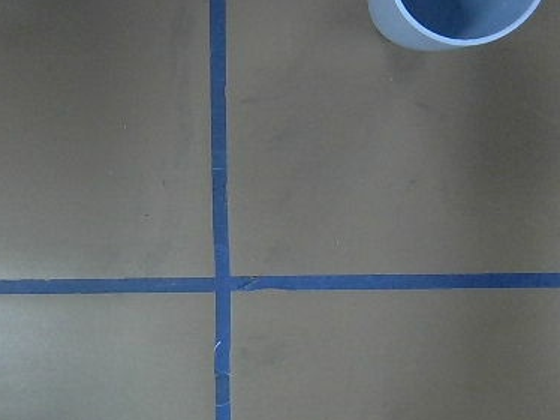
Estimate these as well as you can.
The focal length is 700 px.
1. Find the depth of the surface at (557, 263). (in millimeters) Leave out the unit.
480
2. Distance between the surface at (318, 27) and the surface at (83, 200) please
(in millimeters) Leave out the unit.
187
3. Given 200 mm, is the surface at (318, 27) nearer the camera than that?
no
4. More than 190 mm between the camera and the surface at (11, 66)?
yes
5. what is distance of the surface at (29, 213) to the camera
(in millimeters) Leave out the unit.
447
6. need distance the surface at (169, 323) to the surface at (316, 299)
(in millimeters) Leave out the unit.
100
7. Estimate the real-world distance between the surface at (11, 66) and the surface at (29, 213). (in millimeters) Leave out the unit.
95
